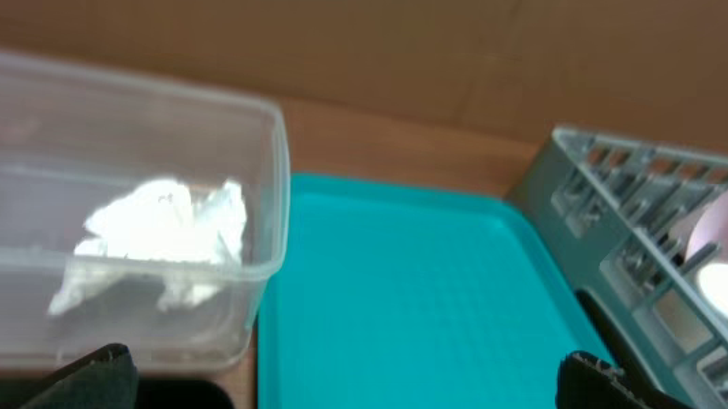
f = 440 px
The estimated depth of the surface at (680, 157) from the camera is 22 in.
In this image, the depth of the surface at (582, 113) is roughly 27 in.
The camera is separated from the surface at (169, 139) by 15 in.
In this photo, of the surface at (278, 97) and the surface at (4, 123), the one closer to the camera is the surface at (4, 123).
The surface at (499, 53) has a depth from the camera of 24 in.
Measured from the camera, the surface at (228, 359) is 12 in away.
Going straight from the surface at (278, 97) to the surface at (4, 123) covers 12 in.
